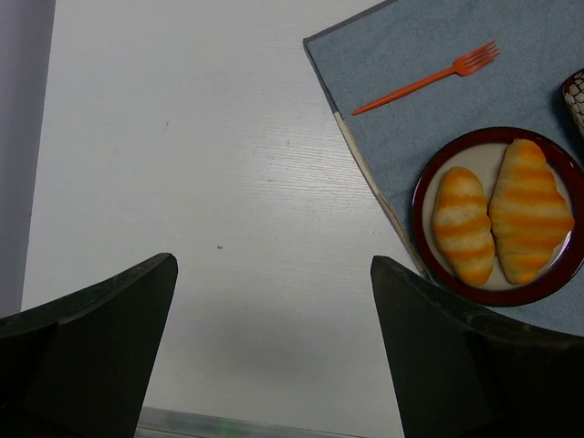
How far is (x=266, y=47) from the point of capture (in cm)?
44.8

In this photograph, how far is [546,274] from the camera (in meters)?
0.41

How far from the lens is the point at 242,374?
0.44 metres

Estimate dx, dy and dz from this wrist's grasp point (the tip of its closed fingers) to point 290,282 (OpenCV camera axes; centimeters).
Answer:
(1.2, 5.6, 28.9)

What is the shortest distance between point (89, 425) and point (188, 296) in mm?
369

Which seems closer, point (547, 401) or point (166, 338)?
point (547, 401)

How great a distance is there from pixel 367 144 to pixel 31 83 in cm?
44.5

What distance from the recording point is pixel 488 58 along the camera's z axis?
423 mm

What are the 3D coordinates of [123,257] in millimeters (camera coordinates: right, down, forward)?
(-206, 45, 454)

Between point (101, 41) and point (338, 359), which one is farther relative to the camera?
point (101, 41)

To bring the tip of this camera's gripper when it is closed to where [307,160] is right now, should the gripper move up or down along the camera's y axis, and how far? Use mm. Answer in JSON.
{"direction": "up", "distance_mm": 93}

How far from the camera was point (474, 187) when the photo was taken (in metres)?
0.39

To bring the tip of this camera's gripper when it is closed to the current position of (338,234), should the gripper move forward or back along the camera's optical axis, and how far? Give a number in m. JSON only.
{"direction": "forward", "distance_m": 0.286}

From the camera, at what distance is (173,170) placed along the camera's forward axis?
453 mm

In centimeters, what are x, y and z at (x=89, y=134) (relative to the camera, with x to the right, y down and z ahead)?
(-25.4, -11.4, 46.3)

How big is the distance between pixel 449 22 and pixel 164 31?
35.5 centimetres

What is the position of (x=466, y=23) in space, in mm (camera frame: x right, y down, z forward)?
(219, -240, 426)

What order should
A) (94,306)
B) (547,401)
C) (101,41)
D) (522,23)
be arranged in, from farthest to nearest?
(101,41) → (522,23) → (94,306) → (547,401)

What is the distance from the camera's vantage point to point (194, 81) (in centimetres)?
45.4

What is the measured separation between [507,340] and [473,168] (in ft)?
1.34

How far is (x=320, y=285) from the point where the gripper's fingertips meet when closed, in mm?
296

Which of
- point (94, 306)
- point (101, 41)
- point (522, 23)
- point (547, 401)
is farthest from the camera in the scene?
point (101, 41)

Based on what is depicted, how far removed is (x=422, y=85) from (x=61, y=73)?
0.46 meters

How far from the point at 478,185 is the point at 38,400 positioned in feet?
1.38

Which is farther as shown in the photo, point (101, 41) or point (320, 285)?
point (101, 41)

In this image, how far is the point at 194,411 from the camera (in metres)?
0.44

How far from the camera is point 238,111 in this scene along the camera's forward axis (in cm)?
44.9
